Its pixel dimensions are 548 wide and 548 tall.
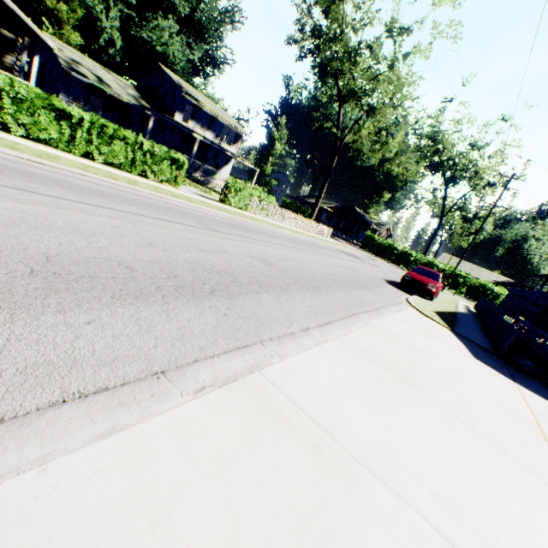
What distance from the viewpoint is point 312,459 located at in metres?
2.07

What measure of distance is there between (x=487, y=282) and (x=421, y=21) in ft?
104

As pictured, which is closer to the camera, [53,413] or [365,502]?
[53,413]

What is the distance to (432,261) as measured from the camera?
40344mm

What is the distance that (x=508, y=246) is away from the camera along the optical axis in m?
73.2

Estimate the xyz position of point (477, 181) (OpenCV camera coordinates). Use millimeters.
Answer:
(32169, -14561, 43344)

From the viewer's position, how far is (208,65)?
47.2m

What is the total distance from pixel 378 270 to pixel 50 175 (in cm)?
2027

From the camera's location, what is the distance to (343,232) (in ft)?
198

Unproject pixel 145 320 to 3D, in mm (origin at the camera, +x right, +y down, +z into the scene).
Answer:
(-1349, 492, 2887)

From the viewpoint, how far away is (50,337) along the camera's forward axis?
7.09ft

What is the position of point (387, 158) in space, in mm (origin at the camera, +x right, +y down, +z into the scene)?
(30874, -31340, 74562)

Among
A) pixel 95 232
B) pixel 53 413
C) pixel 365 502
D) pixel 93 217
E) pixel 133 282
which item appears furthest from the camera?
pixel 93 217

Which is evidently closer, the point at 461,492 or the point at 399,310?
the point at 461,492

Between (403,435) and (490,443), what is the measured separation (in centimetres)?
157

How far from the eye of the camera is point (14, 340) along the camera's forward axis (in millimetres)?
2010

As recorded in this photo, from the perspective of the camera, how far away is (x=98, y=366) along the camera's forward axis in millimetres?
2104

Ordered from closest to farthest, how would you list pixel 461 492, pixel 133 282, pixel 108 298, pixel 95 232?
pixel 461 492, pixel 108 298, pixel 133 282, pixel 95 232

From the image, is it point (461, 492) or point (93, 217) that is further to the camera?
point (93, 217)

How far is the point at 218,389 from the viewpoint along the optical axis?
2377 millimetres

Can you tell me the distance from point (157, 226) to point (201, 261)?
1.98 metres

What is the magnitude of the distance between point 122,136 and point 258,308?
38.1ft

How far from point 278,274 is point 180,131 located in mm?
31257
